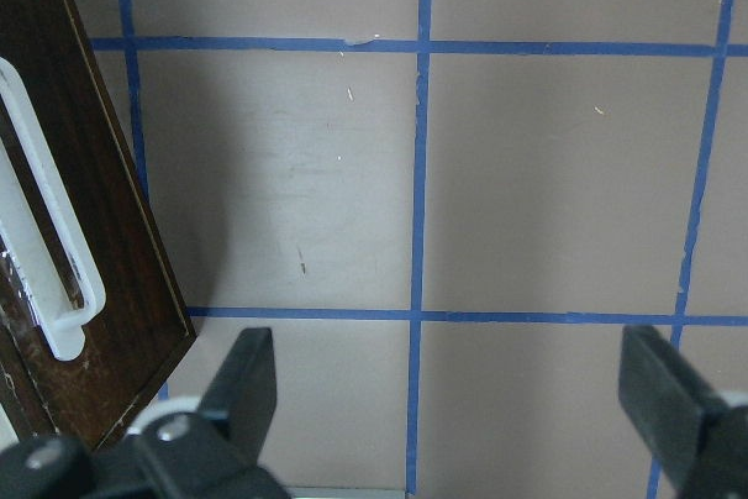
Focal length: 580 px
**Question:** How far ahead along the tool axis is the handle from the TCP? Round it.
**Answer:** 17 centimeters

**Question:** gripper has to go right for the handle? Answer yes or no.
**Answer:** No

